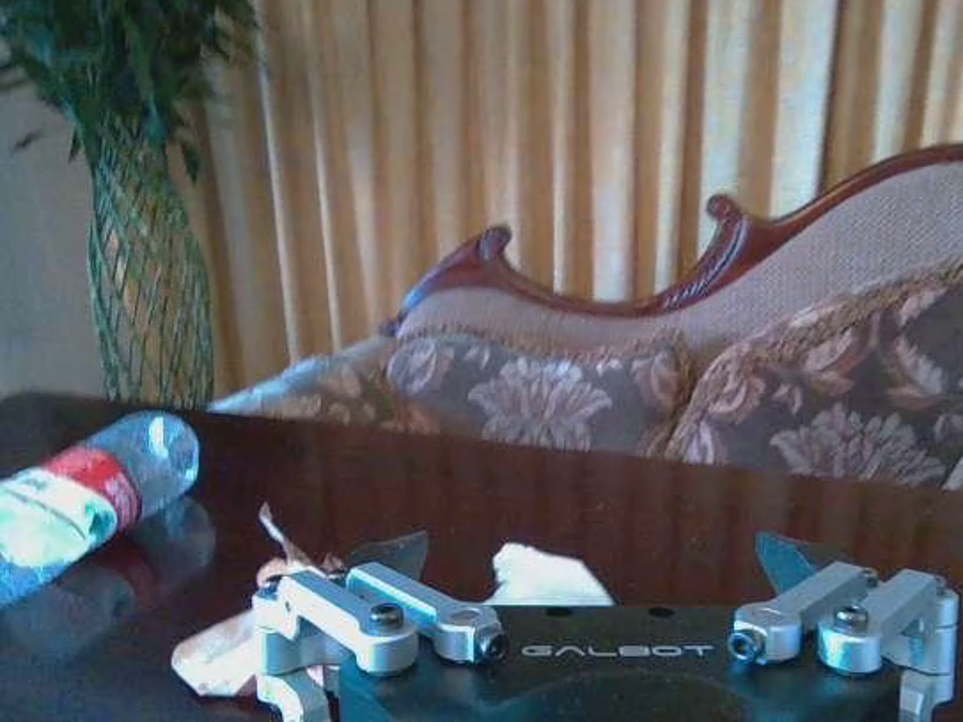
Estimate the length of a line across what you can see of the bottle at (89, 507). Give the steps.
Actual span ≈ 6.2 cm
Opposite edges: (56, 456), (110, 540)
Span in pixels = √((110 − 56)² + (540 − 456)²) = 100 px
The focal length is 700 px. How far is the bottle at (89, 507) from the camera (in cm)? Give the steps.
Depth = focal length × actual span / span in pixels = 700 × 6.2 / 100 = 43.4 cm
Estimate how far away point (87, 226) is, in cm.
257.3
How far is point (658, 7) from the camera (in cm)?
198.7
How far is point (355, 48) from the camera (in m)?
2.269
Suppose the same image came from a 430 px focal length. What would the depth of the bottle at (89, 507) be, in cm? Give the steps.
Depth = focal length × actual span / span in pixels = 430 × 6.2 / 100 = 26.7 cm
